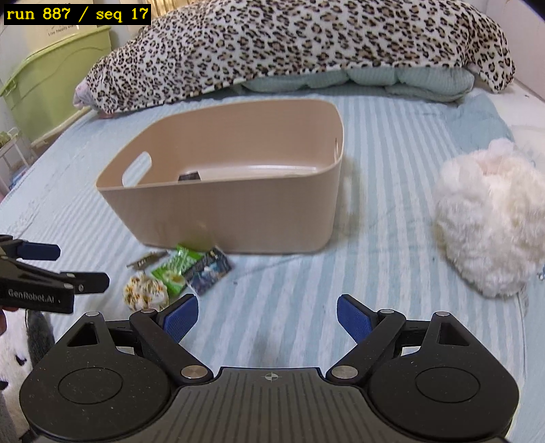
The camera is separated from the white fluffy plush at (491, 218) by 17.6 centimetres.
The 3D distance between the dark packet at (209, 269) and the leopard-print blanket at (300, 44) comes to 58.3 centimetres.
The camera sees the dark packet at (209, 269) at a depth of 26.2 centimetres.
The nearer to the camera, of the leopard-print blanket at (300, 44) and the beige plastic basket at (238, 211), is the beige plastic basket.
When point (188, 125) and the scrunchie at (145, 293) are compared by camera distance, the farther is point (188, 125).
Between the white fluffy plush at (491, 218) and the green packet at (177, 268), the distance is 34.2 centimetres.
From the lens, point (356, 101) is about 54.5 centimetres away.
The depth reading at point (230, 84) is 62.6 centimetres.
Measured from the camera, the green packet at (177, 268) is 28.3 centimetres away.
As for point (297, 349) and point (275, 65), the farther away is point (275, 65).
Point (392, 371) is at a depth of 5.4 centimetres.
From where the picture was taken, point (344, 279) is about 25.8 centimetres away.
